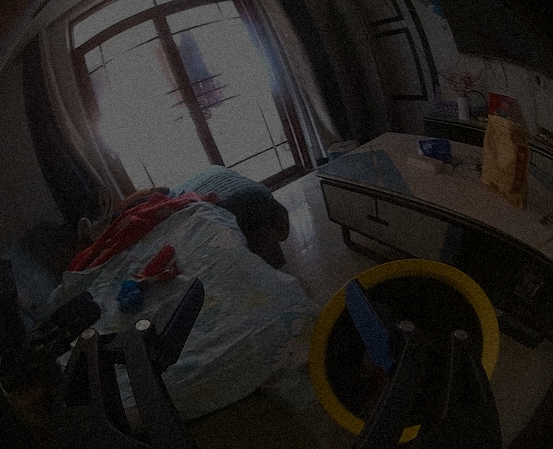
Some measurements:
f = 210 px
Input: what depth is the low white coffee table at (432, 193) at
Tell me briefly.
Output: Approximately 52.7cm.
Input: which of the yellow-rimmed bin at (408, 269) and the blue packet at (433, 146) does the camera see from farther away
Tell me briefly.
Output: the blue packet
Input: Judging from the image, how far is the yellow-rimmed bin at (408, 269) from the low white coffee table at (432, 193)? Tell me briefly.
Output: Around 41.1cm, point to point.
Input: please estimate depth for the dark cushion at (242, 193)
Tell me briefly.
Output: Roughly 89.4cm.
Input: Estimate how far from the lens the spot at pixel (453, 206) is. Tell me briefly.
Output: 44.8cm or so.
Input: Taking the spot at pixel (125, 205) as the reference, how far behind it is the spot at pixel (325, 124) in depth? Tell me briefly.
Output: The gap is 50.3cm.
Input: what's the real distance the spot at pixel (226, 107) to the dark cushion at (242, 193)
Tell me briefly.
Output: Estimated: 124.6cm.
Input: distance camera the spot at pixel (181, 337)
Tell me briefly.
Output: 7.8cm or so.
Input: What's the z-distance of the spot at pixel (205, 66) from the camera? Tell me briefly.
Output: Approximately 140.4cm.
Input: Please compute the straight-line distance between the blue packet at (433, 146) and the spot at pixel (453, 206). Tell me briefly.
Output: approx 38.3cm
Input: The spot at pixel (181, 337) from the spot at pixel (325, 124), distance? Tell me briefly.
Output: ~200.9cm
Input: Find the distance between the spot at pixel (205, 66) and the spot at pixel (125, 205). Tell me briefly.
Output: Best guess: 136.4cm.
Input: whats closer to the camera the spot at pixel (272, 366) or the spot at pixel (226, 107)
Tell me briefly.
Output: The spot at pixel (272, 366) is in front.
